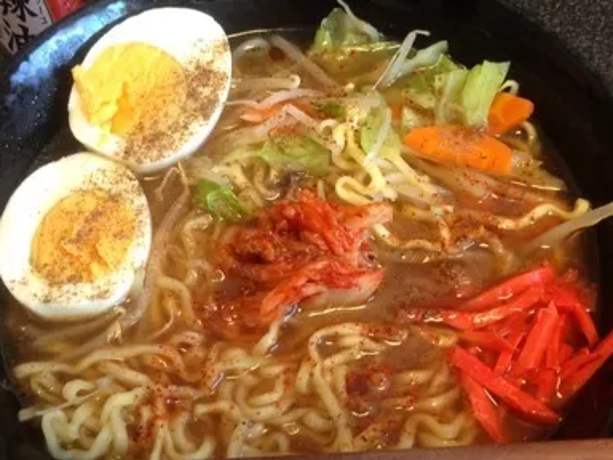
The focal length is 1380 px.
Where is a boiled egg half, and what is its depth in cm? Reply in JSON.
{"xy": [152, 88], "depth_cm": 41.1}
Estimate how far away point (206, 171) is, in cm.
40.9
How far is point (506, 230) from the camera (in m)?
0.40
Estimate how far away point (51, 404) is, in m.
0.38
